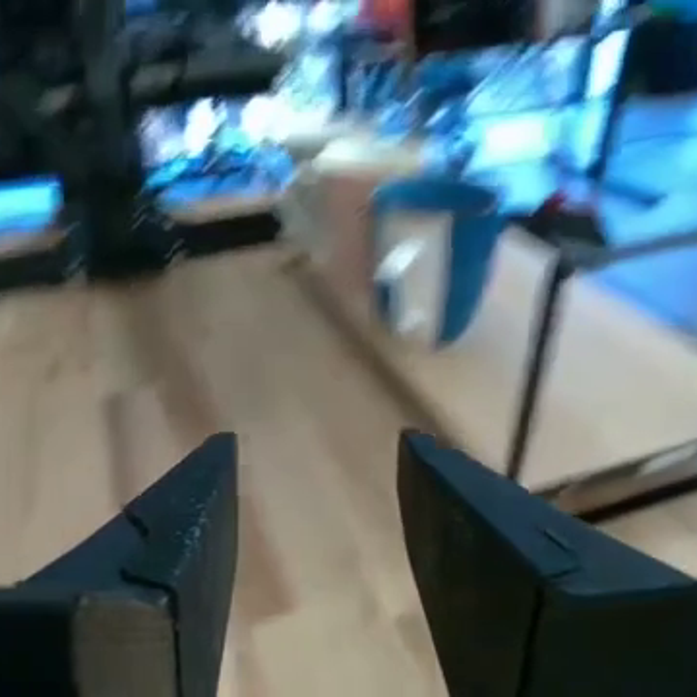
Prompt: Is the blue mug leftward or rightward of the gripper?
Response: right

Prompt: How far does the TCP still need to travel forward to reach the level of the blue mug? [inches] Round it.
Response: 12 inches

